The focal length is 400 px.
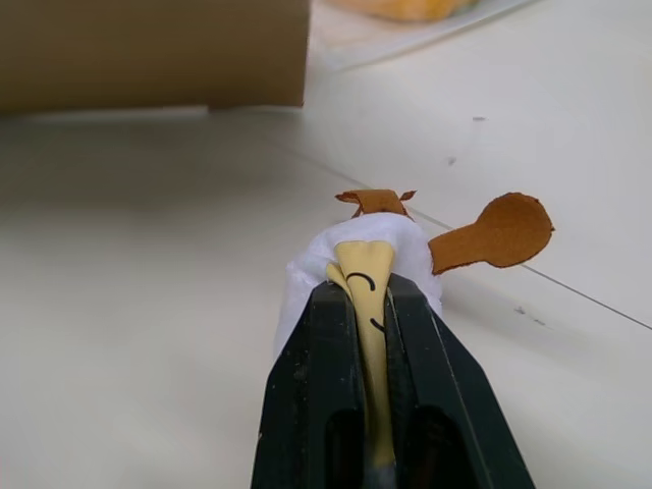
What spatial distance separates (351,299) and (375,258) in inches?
0.58

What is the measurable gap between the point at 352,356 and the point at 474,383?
0.76 inches

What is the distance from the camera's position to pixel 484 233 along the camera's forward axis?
11.0cm

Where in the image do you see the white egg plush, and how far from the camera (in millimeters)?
[357,255], 93 millimeters

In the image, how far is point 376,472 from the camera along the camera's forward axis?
0.064 meters

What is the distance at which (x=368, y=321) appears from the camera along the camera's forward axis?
76 millimetres

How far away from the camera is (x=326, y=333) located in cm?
6.9

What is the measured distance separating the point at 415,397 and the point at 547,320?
0.114 m

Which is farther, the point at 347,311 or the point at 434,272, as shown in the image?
the point at 434,272

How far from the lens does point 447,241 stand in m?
0.110

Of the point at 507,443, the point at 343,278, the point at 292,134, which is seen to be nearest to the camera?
the point at 507,443

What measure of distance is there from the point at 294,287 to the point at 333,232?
1.7 cm

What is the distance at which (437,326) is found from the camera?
7.2 centimetres

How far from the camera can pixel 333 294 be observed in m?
0.081

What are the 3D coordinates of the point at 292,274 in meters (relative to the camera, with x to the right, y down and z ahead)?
(-0.008, 0.007, 0.107)

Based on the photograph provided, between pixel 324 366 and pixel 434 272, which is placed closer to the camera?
pixel 324 366

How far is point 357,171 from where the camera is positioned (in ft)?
0.652

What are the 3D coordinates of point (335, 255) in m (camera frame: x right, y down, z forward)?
(0.003, 0.002, 0.096)
